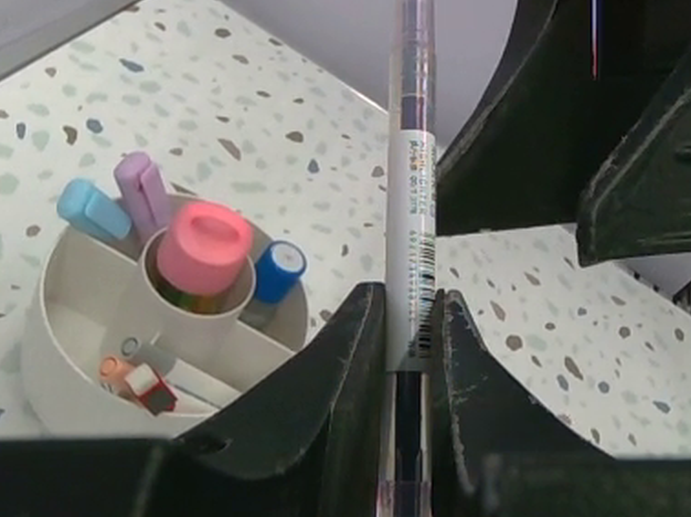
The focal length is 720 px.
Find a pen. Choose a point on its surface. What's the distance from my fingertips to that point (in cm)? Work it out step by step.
Where the fingertips would meet: pixel (409, 299), depth ≈ 14.8 cm
Pen: pixel (138, 176), depth ≈ 39.1 cm
Ahead = object depth − fingertip depth = 39.1 − 14.8 = 24.3 cm
Right of the fingertips ≈ -16.3 cm
Down from the fingertips ≈ -2.7 cm
Distance = √(ahead² + right² + down²) = √(24.3² + (-16.3)² + (-2.7)²) = 29.4 cm
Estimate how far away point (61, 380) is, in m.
0.35
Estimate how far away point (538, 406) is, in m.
0.09
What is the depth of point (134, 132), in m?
0.59
